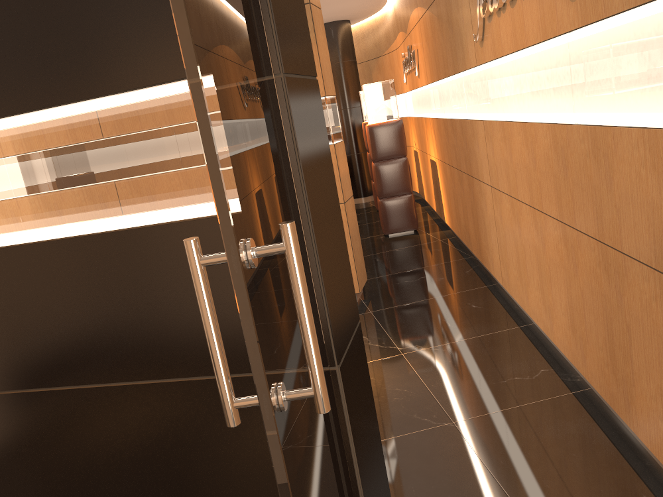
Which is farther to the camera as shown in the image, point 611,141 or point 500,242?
point 500,242

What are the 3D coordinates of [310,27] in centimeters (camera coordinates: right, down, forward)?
(-17, -181, 482)

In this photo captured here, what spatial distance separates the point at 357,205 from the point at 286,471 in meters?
10.1

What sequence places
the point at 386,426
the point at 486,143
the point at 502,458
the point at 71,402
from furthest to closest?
the point at 486,143 → the point at 386,426 → the point at 502,458 → the point at 71,402

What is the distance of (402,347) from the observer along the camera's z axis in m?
4.21

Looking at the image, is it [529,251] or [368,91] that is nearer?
[529,251]

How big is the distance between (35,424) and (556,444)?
7.37 feet

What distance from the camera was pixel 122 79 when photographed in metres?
1.71

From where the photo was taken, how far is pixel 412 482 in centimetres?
270

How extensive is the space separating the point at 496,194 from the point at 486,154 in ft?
1.12

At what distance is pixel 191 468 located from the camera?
6.60 ft

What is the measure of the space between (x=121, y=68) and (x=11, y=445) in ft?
4.73

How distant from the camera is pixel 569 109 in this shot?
8.93ft

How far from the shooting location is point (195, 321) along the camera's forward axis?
1.86 meters

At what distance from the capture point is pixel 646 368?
7.72 ft

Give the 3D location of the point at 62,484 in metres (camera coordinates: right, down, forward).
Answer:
(-0.98, 0.86, 2.15)

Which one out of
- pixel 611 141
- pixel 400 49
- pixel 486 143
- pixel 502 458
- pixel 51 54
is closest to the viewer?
pixel 51 54

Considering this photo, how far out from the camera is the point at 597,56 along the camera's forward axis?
7.67ft

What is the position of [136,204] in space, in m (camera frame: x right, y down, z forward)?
(-0.60, -0.14, 1.81)

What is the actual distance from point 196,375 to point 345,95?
941 cm

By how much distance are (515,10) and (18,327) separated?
9.56 ft

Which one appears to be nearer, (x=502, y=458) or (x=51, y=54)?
(x=51, y=54)

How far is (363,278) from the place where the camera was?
5.52 meters
